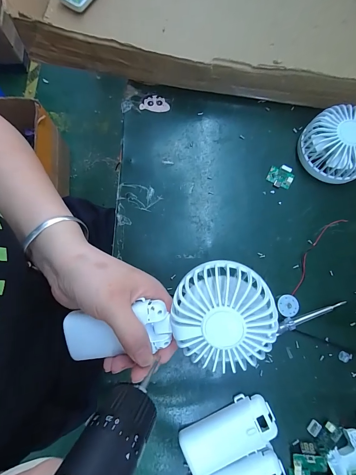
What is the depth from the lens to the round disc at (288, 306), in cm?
29.0
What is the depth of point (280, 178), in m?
0.314
